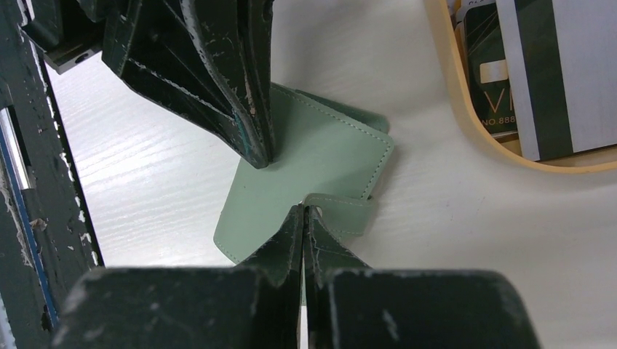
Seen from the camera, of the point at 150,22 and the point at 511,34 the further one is the point at 511,34.
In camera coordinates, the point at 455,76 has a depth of 129 mm.
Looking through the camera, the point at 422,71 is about 166 mm away.
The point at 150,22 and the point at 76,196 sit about 199 mm from each other.
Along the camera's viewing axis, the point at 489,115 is 141 mm out.
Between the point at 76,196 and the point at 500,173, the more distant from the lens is the point at 76,196.
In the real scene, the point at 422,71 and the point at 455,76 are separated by 40 mm, point to point.
